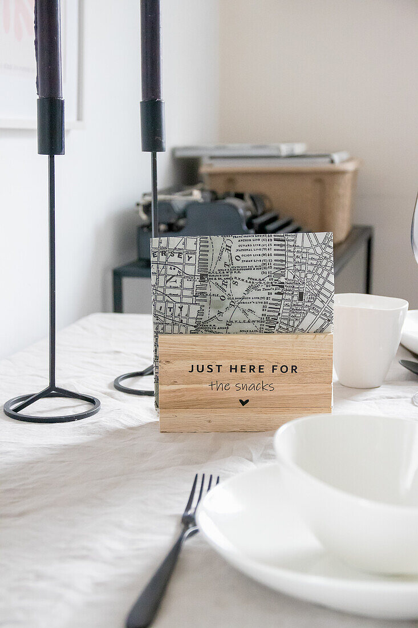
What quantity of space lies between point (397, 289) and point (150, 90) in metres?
1.83

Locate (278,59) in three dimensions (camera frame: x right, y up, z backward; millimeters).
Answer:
(262, 965, -2336)

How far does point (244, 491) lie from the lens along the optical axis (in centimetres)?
40

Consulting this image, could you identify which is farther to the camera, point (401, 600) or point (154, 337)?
point (154, 337)

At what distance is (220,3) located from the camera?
234 cm

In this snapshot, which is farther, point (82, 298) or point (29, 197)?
point (82, 298)

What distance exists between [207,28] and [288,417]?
1979 millimetres

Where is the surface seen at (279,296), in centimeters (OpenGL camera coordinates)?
(7, 2, -60)

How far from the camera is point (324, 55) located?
7.50 ft

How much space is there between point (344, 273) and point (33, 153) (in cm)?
153

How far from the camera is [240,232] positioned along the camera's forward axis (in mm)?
1477

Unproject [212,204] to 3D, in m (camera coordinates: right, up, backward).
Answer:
(0.01, 0.26, -1.47)

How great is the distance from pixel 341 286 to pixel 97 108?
1311 millimetres

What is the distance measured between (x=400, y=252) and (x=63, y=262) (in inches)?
57.9

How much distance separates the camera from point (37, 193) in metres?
1.14

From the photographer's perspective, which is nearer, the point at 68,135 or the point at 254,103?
the point at 68,135

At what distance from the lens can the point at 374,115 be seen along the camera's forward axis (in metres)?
2.27

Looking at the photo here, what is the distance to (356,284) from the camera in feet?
7.86

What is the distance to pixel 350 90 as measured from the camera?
2.28 metres

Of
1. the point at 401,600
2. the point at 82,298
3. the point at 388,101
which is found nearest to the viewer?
the point at 401,600

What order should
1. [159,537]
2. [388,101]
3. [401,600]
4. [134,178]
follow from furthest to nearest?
[388,101]
[134,178]
[159,537]
[401,600]

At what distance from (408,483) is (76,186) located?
1.10 m

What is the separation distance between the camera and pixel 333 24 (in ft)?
7.39
